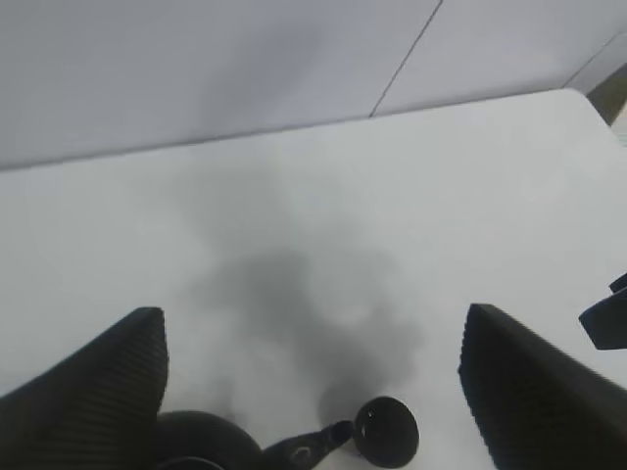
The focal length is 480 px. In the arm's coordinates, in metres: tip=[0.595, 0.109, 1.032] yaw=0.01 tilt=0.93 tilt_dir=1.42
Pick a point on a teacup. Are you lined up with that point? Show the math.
Teacup: at (387, 431)
Going straight down, the gripper lands at: (229, 446)
Offset right in the picture ≈ 0.132 m
Offset up in the picture ≈ 0.021 m
Picture right, in the arm's axes = (cos(yaw), sin(yaw)) = (cos(0.01), sin(0.01)) = (1.000, 0.010)
Picture up, in the arm's axes = (-sin(yaw), cos(yaw)) = (-0.010, 1.000)
Move = offset right × picture right + offset up × picture up = 0.132 × (1.000, 0.010) + 0.021 × (-0.010, 1.000) = (0.132, 0.022) m
Goal = tip + move = (0.595, 0.109) + (0.132, 0.022) = (0.727, 0.131) m
Length of the move = √(0.132² + 0.022²) = 0.134 m
Lined up (within 0.02 m)? 0.134 ≥ 0.02, so no
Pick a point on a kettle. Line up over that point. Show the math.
Kettle: at (196, 441)
Going straight down, the gripper lands at: (229, 446)
Offset right in the picture ≈ -0.021 m
Offset up in the picture ≈ 0.002 m
Picture right, in the arm's axes = (cos(yaw), sin(yaw)) = (cos(0.01), sin(0.01)) = (1.000, 0.010)
Picture up, in the arm's axes = (-sin(yaw), cos(yaw)) = (-0.010, 1.000)
Move = offset right × picture right + offset up × picture up = -0.021 × (1.000, 0.010) + 0.002 × (-0.010, 1.000) = (-0.021, 0.002) m
Goal = tip + move = (0.595, 0.109) + (-0.021, 0.002) = (0.574, 0.111) m
Length of the move = √((-0.021)² + 0.002²) = 0.021 m
Already lined up (within 0.02 m)? 0.021 ≥ 0.02, so no
